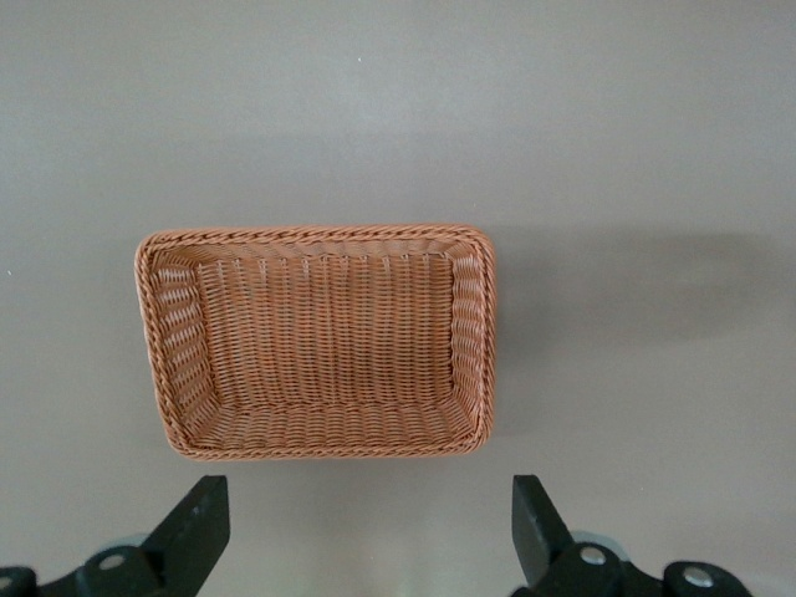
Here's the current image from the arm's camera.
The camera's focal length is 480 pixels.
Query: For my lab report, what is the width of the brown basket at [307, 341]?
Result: ~239 mm
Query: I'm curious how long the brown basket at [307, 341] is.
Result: ~339 mm
